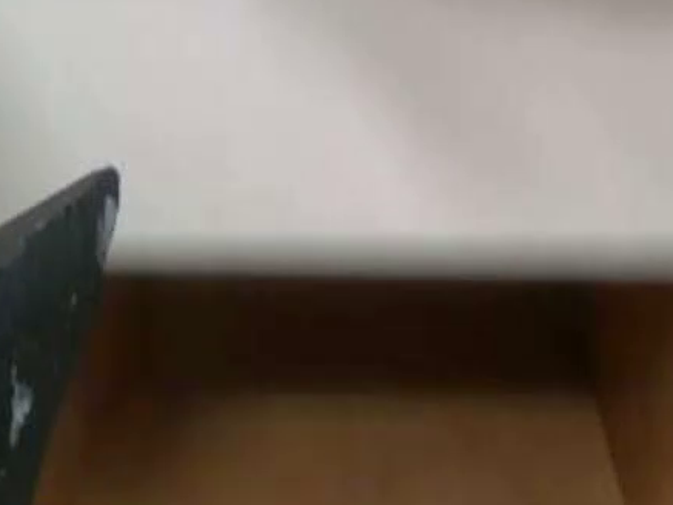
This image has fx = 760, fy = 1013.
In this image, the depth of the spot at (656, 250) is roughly 11 inches.
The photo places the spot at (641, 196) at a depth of 11 inches.
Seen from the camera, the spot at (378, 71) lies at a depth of 10 inches.
